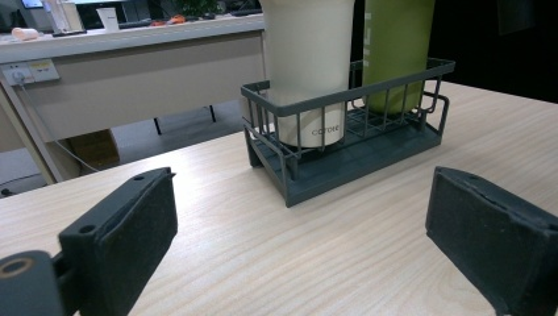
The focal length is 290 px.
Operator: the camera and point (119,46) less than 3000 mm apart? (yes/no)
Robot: yes
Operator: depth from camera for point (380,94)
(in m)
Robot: 0.331 m
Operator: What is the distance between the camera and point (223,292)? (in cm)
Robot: 20.7 cm
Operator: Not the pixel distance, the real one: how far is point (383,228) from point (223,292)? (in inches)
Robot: 5.7 in
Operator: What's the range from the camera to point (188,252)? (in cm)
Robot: 24.4 cm
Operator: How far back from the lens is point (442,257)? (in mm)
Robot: 220 mm
